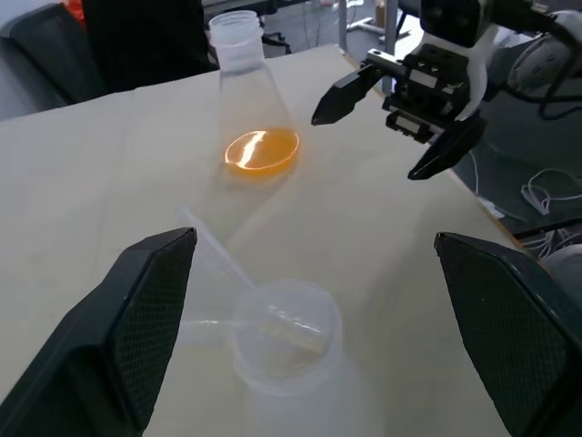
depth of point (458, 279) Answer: ~89 mm
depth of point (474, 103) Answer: ~264 mm
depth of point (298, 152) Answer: ~451 mm
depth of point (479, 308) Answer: ~79 mm
